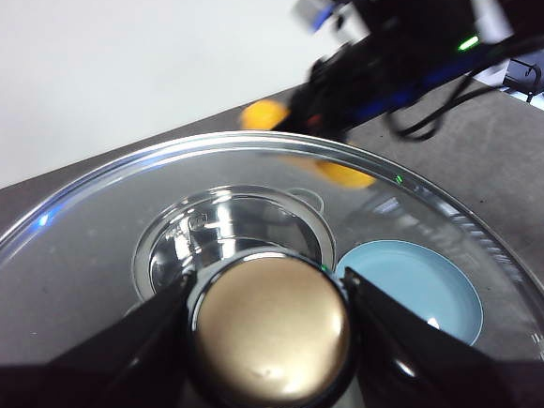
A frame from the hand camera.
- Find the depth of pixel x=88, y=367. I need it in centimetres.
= 7.8
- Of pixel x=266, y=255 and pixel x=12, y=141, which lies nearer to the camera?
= pixel x=266, y=255
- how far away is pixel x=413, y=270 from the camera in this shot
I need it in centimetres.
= 63.5
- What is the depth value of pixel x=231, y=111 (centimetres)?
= 101.8
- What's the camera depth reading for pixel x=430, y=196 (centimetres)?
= 21.4
